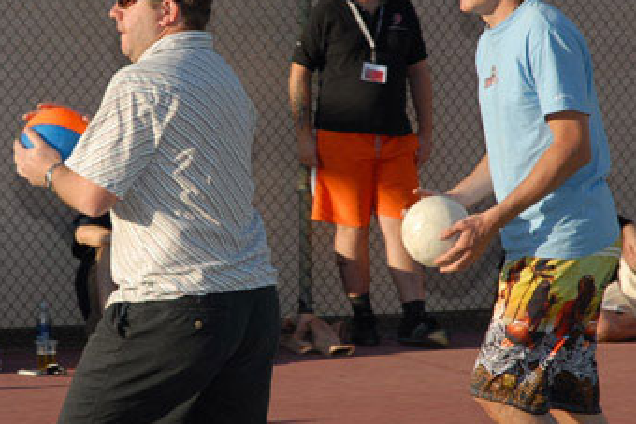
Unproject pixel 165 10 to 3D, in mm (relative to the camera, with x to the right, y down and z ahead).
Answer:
(-422, -560, 5249)

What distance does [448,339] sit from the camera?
12.4 metres

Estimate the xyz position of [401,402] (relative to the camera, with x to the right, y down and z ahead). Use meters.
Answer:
(0.44, 1.02, 10.19)

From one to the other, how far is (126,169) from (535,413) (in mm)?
1817

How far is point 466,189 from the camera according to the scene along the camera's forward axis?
21.5ft

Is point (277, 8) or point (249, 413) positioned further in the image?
point (277, 8)

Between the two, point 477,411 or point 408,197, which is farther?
point 408,197

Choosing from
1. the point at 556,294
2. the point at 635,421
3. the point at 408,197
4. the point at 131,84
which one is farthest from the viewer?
the point at 408,197

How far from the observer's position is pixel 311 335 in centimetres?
1201

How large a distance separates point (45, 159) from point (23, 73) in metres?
7.06

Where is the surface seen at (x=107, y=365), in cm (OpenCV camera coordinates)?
(-57, 41, 512)

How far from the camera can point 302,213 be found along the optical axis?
1241cm

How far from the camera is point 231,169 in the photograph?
5197mm

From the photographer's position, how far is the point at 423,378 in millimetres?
11046

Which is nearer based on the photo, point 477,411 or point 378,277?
point 477,411

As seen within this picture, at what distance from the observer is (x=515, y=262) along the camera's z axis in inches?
246

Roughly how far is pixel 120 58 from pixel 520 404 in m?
6.57

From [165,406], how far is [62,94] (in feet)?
23.8

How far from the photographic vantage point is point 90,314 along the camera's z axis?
11469 mm

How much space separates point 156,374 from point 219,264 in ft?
1.14

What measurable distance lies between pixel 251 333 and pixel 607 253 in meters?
1.54

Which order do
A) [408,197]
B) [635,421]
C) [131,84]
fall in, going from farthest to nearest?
[408,197] → [635,421] → [131,84]

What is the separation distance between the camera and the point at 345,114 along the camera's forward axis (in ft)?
39.1
